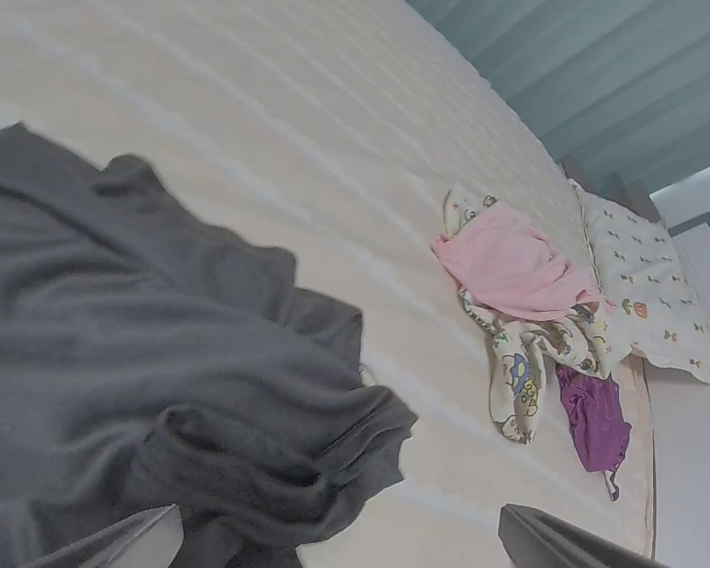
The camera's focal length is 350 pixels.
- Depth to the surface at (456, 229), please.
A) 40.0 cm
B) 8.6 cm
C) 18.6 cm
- A) 40.0 cm
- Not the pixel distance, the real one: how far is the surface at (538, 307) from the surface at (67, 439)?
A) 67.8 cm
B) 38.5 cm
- B) 38.5 cm
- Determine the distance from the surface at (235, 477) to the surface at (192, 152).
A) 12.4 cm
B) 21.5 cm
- B) 21.5 cm
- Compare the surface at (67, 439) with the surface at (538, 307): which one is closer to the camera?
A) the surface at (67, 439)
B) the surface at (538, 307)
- A) the surface at (67, 439)
